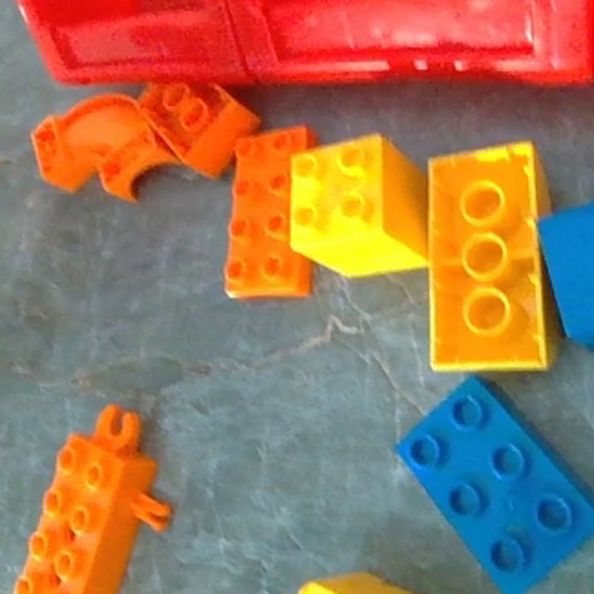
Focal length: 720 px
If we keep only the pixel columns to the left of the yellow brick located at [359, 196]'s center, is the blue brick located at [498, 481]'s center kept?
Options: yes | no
no
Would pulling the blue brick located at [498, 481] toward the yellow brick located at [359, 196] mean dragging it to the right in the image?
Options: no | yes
no
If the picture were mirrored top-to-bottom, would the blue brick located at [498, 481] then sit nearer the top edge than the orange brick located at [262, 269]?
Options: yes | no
yes
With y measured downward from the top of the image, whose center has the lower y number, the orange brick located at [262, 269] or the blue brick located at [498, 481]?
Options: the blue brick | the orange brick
the orange brick
